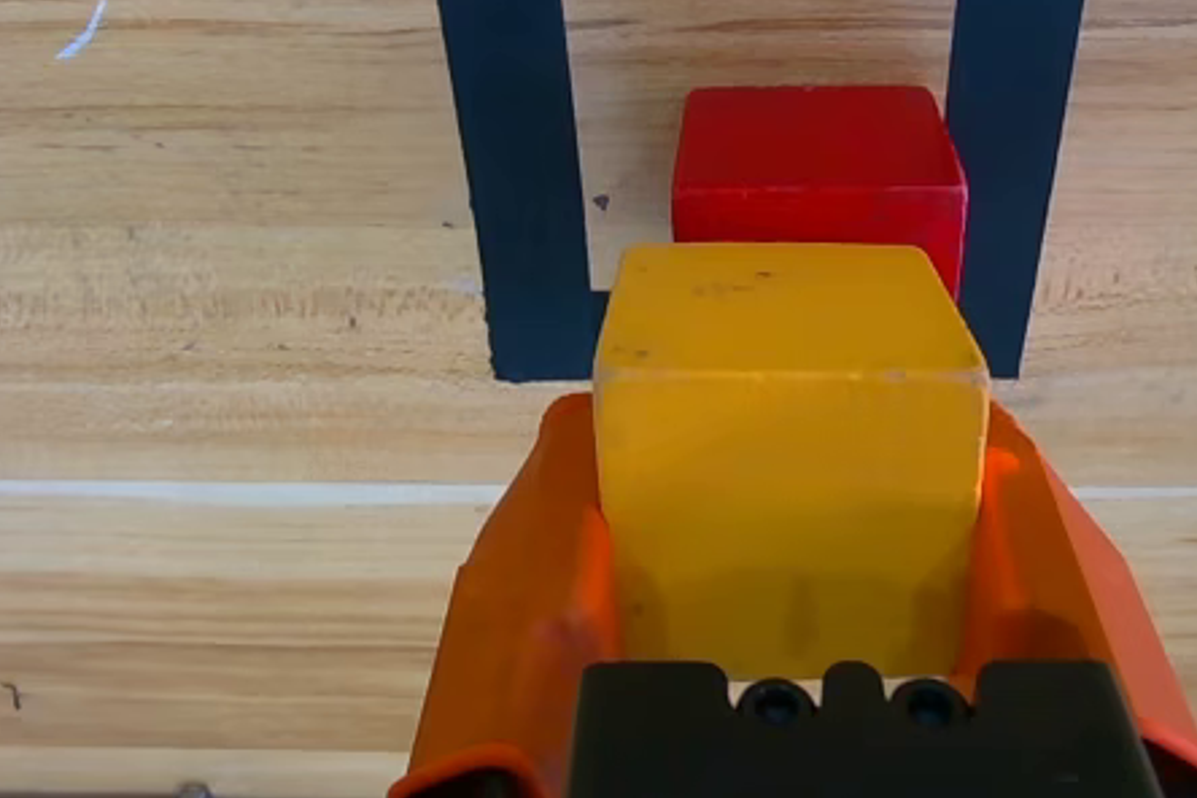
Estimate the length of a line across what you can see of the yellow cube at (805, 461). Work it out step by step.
Physical span ≈ 4.1 cm
Edges: (599, 461), (979, 461)
Span in the image = 979 − 599 = 380 px
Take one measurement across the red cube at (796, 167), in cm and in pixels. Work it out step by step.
Physical span ≈ 4.1 cm
Edges: (681, 149), (965, 194)
Span in the image = √((965 − 681)² + (194 − 149)²) = 288 px
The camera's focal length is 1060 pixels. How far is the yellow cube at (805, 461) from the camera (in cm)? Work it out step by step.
Depth = focal length × physical span ÷ span in the image = 1060 × 4.1 ÷ 380 = 11.4 cm
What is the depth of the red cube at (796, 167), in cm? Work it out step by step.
Depth = focal length × physical span ÷ span in the image = 1060 × 4.1 ÷ 288 = 15.1 cm
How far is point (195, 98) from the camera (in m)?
0.178
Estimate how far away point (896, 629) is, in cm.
12.5
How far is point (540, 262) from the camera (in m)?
0.194
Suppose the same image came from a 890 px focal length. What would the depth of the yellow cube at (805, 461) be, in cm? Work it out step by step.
Depth = focal length × physical span ÷ span in the image = 890 × 4.1 ÷ 380 = 9.6 cm
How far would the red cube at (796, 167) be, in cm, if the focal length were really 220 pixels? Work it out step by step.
Depth = focal length × physical span ÷ span in the image = 220 × 4.1 ÷ 288 = 3.1 cm
